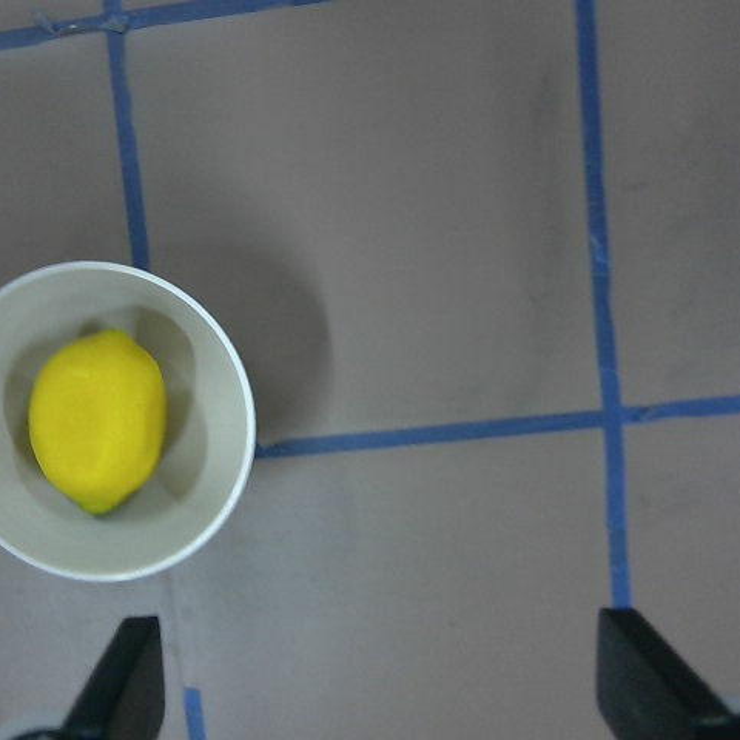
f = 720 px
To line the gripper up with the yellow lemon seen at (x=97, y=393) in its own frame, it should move 4.7 inches left and 1.0 inches up.
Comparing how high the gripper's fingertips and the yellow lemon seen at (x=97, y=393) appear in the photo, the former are lower.
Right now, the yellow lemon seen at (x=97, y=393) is 8.7 inches from the gripper tips.
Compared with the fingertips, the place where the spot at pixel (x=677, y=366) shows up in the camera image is higher.
